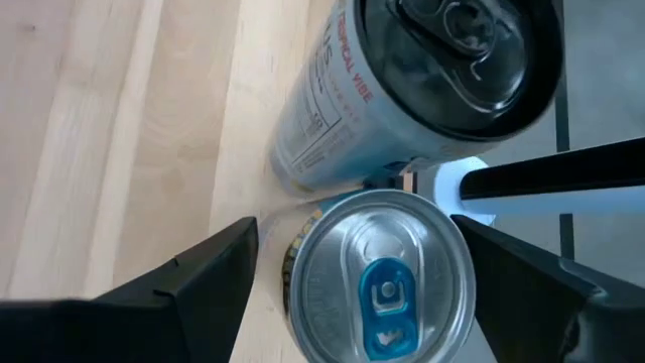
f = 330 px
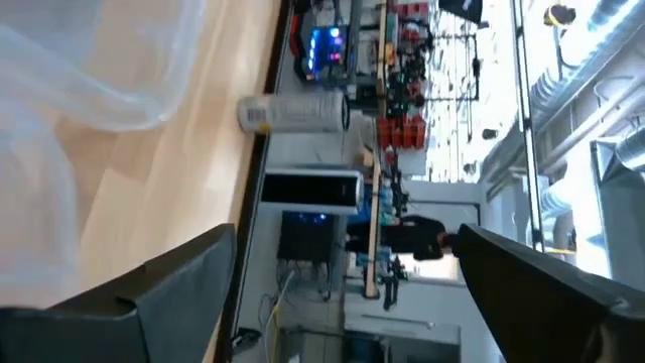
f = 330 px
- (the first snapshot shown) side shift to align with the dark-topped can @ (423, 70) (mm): right by 11
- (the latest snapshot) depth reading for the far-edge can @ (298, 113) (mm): 452
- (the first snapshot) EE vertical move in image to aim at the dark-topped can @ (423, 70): up
